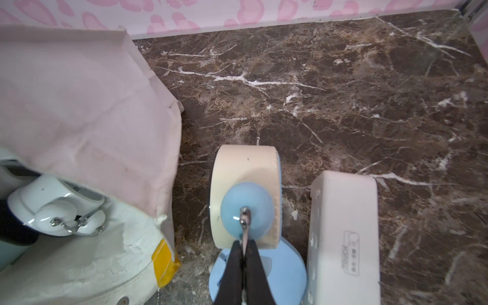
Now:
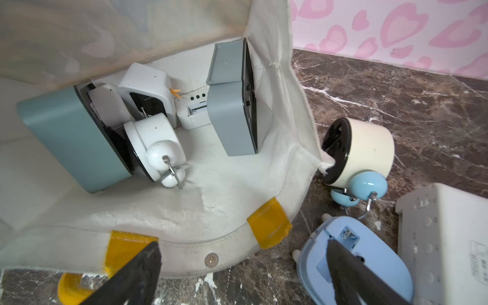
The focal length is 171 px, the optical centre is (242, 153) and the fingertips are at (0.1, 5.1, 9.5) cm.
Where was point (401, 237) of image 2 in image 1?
[310, 226]
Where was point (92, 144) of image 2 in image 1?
out of view
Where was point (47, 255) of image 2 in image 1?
out of view
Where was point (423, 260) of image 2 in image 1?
[313, 254]
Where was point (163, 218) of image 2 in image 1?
[65, 282]
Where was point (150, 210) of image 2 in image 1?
[50, 279]
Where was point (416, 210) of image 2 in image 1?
[316, 199]
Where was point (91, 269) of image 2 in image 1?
out of view
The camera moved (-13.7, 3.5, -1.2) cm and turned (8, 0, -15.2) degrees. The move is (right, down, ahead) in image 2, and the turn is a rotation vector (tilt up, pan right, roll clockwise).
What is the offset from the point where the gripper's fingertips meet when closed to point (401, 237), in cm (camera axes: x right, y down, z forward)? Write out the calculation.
In image 1: (310, 226)
Lens distortion: small
With the camera's turn undone = (310, 226) rotated by (-8, 0, 15.2) degrees = (289, 273)
Parallax in x = 289 - 401 = -112 px
Pixels from centre = 289 - 242 = 47 px
Depth = (focal length × move right - pixels from centre × move ahead) / parallax = (171 × (-13.7) - 47 × (-1.2)) / (-112) = (-2342.7 - (-56.4)) / (-112) = -2286.3 / (-112) = 20.4 cm
Right of the camera ≈ 19.1 cm
Down from the camera ≈ 9.4 cm
From the fingertips = (right, down, depth) - fingertips = (19.1, 9.4, 20.4) - (0.1, 5.1, 9.5) = (19.0, 4.3, 10.9) cm
Between the fingers? no
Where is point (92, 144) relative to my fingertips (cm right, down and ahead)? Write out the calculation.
In image 1: out of view, so can't triangulate
Depth by eye ≈ 15.9 cm
Right of the camera = (x - centre x) × depth / focal length = (92 - 242) × 15.9 / 171 = -13.9 cm
Down from the camera = (y - centre y) × depth / focal length = (144 - 153) × 15.9 / 171 = -0.8 cm
From the fingertips = (right, down, depth) - fingertips = (-13.9, -0.8, 15.9) - (0.1, 5.1, 9.5) = (-14.0, -5.9, 6.4) cm
Between the fingers? no
